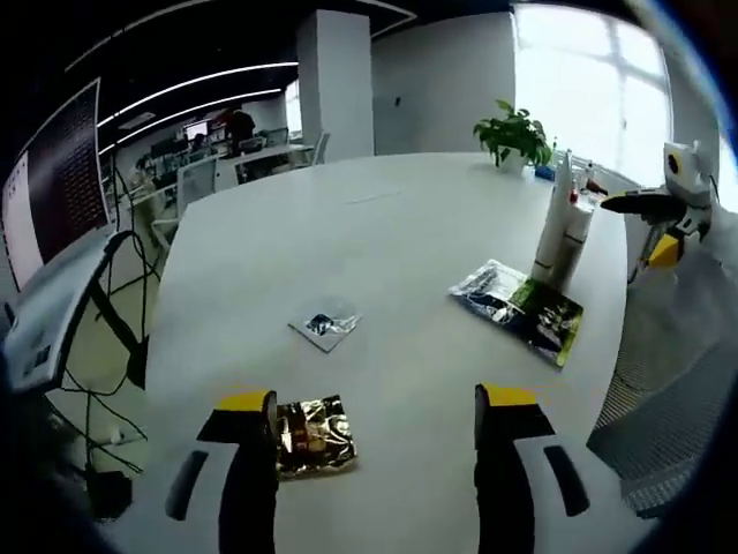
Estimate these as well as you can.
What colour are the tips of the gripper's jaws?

The tips of the jaws are yellow.

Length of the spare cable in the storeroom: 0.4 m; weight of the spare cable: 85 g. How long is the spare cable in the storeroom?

The spare cable is 0.4 m long.

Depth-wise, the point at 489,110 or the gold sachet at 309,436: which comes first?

The gold sachet at 309,436.

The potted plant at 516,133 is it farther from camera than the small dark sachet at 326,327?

Yes.

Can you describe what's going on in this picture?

A gripper with two jaws is held over a white table with several shiny packets and a plant on it, in an office-like room.

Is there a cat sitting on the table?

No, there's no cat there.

